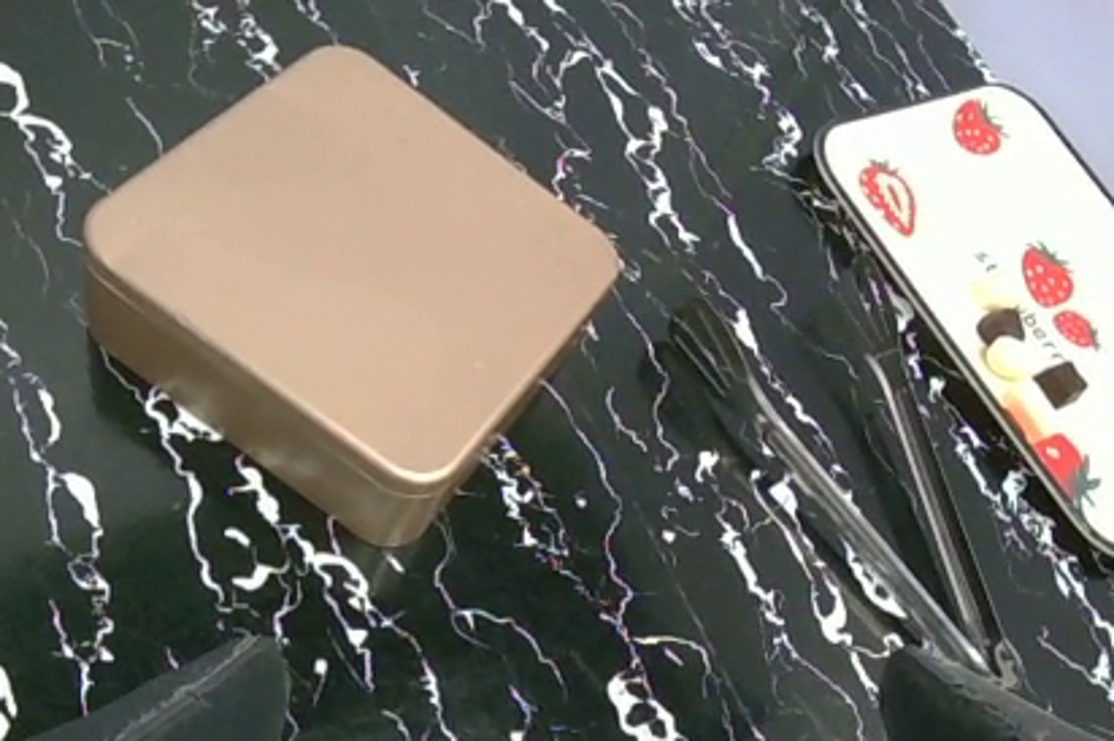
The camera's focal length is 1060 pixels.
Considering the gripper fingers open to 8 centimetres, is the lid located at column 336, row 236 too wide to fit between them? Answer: Yes.
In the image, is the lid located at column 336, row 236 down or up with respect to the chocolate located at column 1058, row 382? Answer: Up.
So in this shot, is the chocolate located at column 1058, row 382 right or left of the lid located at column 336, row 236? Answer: Right.
